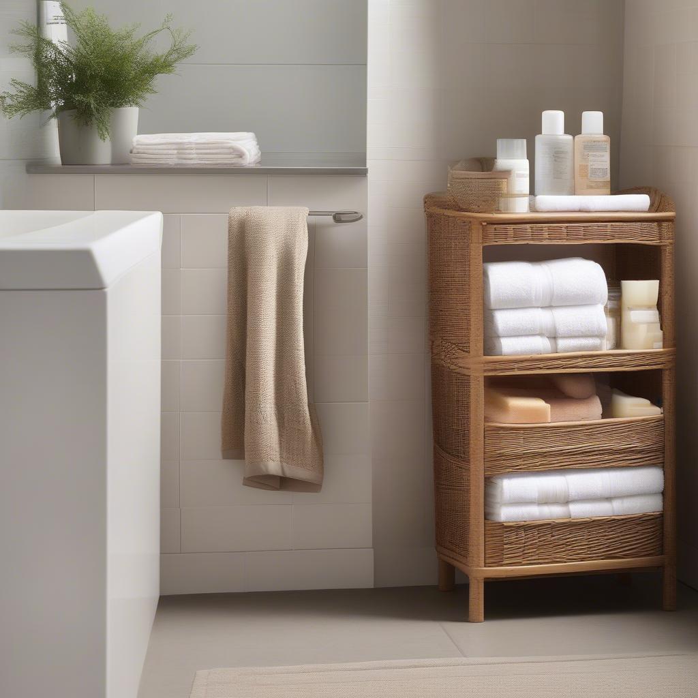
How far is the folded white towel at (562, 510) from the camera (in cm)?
342.4
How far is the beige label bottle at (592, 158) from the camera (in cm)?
344.0
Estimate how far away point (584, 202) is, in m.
3.399
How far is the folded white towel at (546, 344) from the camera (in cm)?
337.6
